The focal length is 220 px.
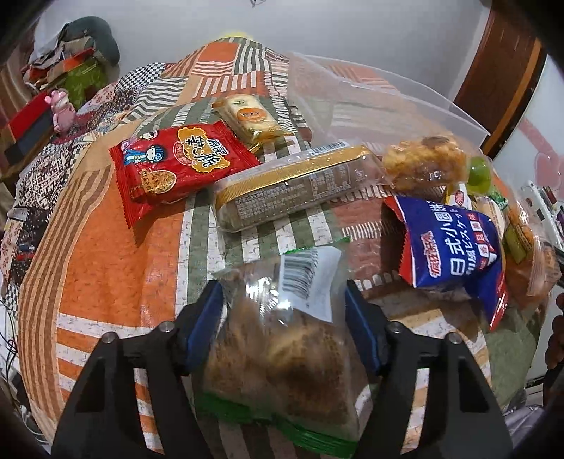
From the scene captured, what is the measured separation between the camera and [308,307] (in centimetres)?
9.1

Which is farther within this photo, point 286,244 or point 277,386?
point 286,244

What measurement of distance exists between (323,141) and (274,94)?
22.9 centimetres

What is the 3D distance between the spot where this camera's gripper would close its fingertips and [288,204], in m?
0.050

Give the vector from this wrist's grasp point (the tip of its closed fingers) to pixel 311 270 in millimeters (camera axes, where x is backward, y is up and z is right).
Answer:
(30, 15, 13)

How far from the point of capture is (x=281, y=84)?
45.3 cm

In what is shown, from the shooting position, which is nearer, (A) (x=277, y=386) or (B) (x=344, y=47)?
(A) (x=277, y=386)

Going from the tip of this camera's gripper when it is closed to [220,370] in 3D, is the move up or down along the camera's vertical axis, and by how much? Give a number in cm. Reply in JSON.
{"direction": "down", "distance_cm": 2.8}

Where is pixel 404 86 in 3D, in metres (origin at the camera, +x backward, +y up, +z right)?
(-0.262, 0.235, 0.201)

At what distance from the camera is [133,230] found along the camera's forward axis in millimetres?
137

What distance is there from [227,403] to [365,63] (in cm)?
194.3

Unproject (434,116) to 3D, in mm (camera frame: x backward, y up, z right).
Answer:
(-160, 114, 154)

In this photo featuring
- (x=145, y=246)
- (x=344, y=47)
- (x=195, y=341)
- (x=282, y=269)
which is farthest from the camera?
(x=344, y=47)

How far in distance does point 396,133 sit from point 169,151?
206 mm

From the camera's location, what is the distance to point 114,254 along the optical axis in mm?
124

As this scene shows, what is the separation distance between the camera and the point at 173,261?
0.409 feet

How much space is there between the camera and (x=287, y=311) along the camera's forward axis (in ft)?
0.292

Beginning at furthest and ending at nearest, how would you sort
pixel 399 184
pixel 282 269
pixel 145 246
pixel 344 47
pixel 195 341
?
pixel 344 47 → pixel 399 184 → pixel 145 246 → pixel 282 269 → pixel 195 341

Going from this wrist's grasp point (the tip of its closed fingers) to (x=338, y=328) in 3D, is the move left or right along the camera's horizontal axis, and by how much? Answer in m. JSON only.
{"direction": "right", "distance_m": 0.026}

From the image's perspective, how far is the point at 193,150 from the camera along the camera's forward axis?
16.0 cm

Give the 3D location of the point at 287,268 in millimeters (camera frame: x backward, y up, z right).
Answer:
(-101, -19, 2)

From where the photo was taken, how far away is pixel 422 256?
0.284ft

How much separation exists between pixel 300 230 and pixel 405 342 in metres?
0.097

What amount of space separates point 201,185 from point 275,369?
0.417ft

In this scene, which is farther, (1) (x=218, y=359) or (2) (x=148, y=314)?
(2) (x=148, y=314)

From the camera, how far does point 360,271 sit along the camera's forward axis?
0.120 metres

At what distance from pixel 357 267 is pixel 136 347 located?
0.395 feet
